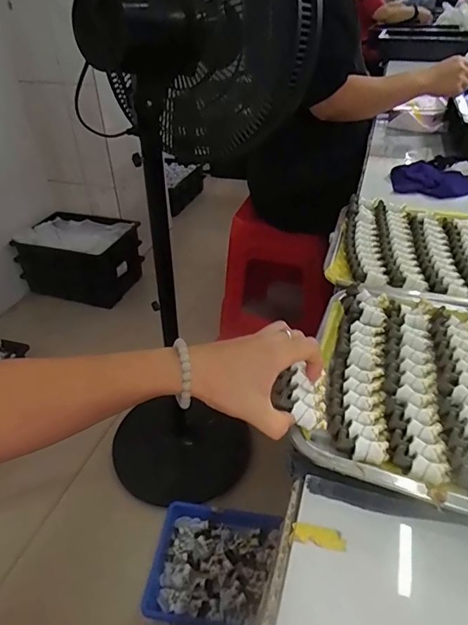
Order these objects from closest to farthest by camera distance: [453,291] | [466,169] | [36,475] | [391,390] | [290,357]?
[290,357]
[391,390]
[453,291]
[466,169]
[36,475]

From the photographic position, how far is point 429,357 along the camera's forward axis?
0.47 metres

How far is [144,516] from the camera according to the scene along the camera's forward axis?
1.17 m

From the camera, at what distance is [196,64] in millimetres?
712

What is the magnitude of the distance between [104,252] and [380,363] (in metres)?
1.54

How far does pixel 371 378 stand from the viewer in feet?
1.45

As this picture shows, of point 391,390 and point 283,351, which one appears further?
point 391,390

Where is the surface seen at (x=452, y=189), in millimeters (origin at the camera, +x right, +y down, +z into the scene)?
(410, -231, 833)

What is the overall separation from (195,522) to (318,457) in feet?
2.84

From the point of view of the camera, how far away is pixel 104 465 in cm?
122.7

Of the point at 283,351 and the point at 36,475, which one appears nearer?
the point at 283,351

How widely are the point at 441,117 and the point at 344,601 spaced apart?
3.892 ft

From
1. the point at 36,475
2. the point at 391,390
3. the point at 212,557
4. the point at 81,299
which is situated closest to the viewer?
the point at 391,390

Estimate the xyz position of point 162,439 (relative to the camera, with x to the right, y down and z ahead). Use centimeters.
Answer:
(-19.9, 35.0, 124.6)

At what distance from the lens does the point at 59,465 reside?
1.21m

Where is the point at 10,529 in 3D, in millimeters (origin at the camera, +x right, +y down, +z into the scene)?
(-568, 550, 1145)

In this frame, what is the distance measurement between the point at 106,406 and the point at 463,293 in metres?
0.45

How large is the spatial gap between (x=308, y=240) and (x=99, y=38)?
2.597 ft

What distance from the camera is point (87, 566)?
3.655 ft

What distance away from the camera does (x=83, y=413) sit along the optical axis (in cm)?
34.9

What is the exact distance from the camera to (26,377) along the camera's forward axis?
337 millimetres

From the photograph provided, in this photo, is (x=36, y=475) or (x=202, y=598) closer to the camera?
(x=202, y=598)

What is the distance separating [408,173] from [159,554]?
1005mm
